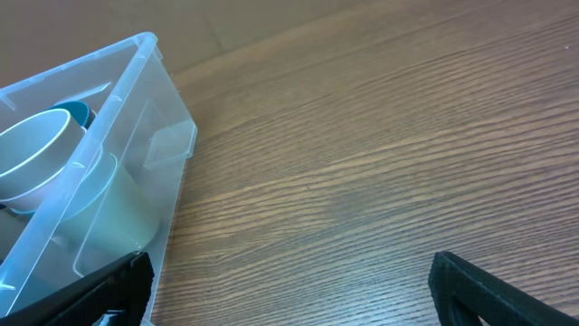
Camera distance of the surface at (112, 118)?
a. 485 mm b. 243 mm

b. 243 mm

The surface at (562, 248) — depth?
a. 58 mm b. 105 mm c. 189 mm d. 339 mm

c. 189 mm

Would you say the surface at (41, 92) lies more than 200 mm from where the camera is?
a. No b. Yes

b. Yes

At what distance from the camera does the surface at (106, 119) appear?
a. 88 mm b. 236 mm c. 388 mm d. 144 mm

b. 236 mm

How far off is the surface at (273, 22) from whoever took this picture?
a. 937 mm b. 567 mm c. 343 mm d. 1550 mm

b. 567 mm

